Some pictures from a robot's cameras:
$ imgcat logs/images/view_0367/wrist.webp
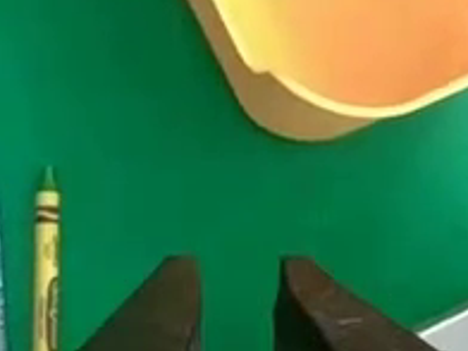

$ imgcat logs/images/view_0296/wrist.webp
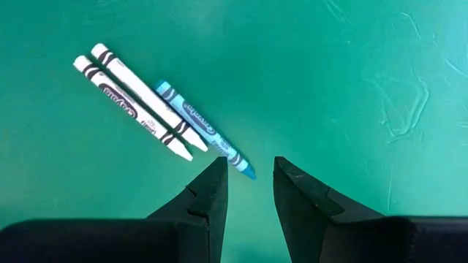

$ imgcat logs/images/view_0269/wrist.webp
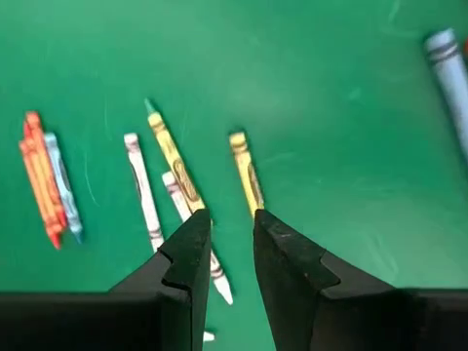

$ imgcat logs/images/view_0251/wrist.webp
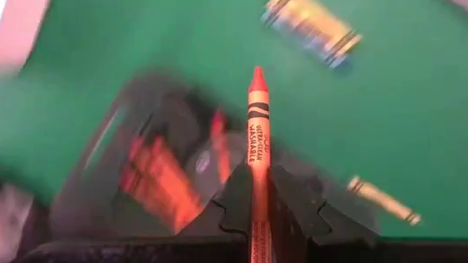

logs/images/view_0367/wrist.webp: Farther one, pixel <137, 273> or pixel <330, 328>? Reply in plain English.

Pixel <137, 273> is the farther one.

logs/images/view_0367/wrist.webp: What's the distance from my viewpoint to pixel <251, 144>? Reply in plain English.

About 31.4 centimeters from the camera.

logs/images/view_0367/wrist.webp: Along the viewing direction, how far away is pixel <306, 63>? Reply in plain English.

It's 32.3 centimeters away.

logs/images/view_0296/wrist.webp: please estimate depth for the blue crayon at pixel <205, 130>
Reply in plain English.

Estimated at 15.6 centimeters.

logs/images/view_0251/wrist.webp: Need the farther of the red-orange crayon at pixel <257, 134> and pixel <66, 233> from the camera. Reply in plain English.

I'd go with pixel <66, 233>.

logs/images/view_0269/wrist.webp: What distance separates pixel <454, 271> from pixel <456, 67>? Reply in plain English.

They're about 9.4 centimeters apart.

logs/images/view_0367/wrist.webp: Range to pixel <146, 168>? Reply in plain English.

About 30.2 centimeters from the camera.

